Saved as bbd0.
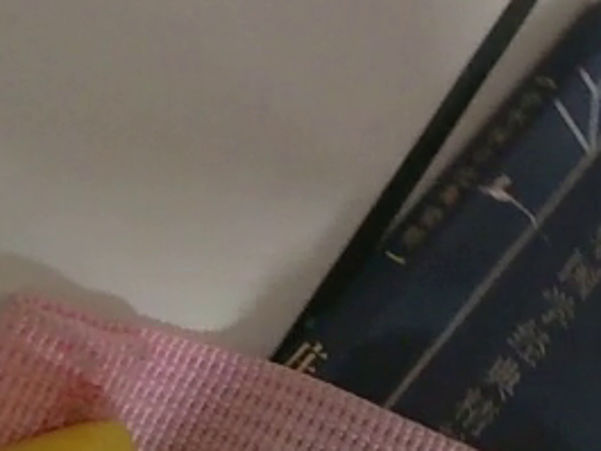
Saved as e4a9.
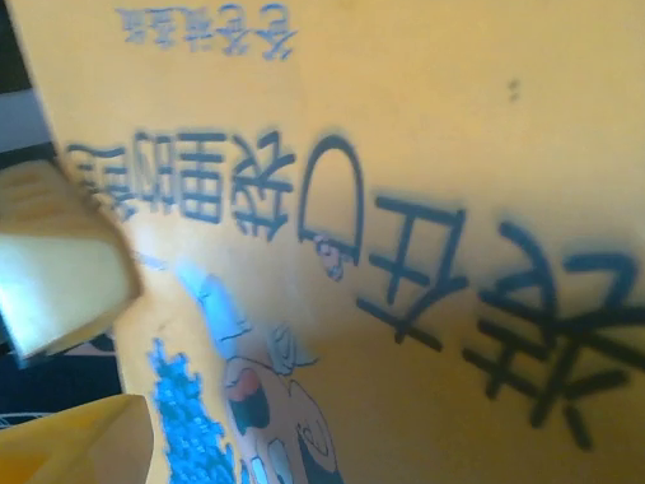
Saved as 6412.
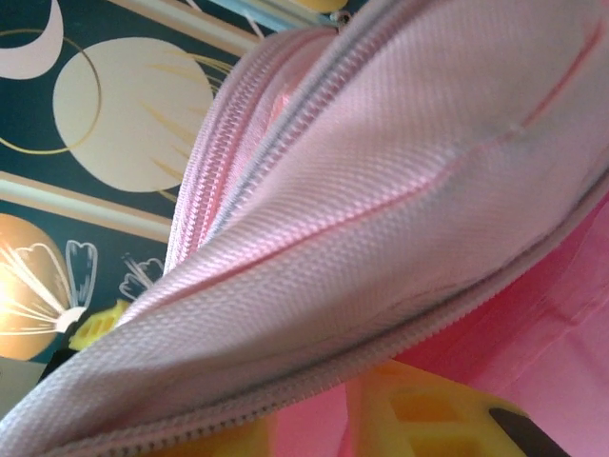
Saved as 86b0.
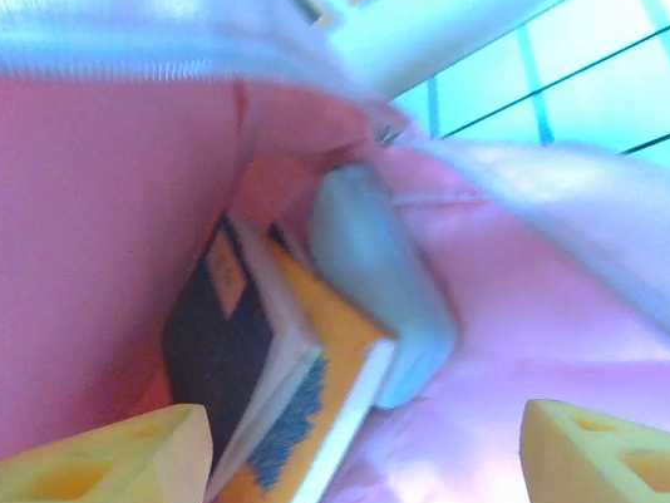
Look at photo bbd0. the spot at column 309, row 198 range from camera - 10.3 cm.
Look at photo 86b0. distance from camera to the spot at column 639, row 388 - 25.1 cm.
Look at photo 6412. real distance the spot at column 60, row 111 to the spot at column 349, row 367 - 68.0 cm.
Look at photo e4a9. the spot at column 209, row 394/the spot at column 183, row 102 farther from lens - The spot at column 209, row 394.
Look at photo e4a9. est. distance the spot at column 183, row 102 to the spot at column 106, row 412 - 5.1 cm.
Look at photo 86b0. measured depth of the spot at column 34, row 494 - 6.8 cm.
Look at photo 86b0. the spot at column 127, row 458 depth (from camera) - 7.1 cm.
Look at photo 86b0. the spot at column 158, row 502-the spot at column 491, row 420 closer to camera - The spot at column 158, row 502.
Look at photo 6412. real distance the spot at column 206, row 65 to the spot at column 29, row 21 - 25.6 cm.
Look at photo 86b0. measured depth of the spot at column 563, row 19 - 43.6 cm.
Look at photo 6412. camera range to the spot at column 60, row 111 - 58.3 cm.
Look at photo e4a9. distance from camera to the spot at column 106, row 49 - 8.1 cm.
